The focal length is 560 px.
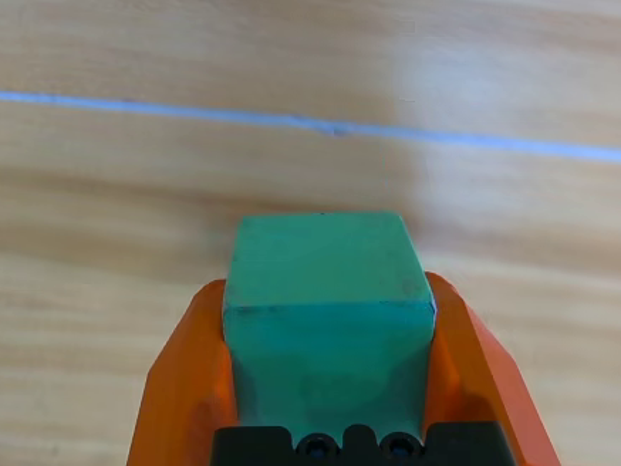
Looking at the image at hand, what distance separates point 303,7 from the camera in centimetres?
12.9

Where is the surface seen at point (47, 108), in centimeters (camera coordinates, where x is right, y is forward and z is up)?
(-6.6, 13.9, 3.1)

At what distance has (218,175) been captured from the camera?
0.485 ft

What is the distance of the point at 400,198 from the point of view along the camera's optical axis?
0.497 ft

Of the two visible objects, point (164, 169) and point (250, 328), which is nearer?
point (250, 328)

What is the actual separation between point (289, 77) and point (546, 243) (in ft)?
0.28

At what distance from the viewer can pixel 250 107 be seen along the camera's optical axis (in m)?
0.14

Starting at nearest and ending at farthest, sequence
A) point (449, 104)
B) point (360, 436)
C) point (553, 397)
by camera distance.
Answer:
point (360, 436)
point (449, 104)
point (553, 397)

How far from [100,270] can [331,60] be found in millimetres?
88

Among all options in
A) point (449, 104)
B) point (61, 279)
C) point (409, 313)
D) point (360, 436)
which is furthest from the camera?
point (61, 279)

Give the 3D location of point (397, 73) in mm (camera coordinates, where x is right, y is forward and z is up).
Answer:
(20, 136, 38)

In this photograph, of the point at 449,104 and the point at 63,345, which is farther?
the point at 63,345

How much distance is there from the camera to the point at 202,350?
0.352ft

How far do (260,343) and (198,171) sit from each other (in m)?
0.06

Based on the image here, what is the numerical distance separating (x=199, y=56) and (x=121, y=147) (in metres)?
0.03

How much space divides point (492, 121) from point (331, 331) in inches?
2.75

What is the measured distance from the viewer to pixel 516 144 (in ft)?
0.47

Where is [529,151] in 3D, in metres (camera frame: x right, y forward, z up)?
(0.056, 0.146, 0.021)

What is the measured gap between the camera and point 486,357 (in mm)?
104

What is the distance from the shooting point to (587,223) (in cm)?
15.6

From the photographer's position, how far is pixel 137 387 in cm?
18.3

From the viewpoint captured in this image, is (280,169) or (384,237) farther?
(280,169)

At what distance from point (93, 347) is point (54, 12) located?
0.10 m
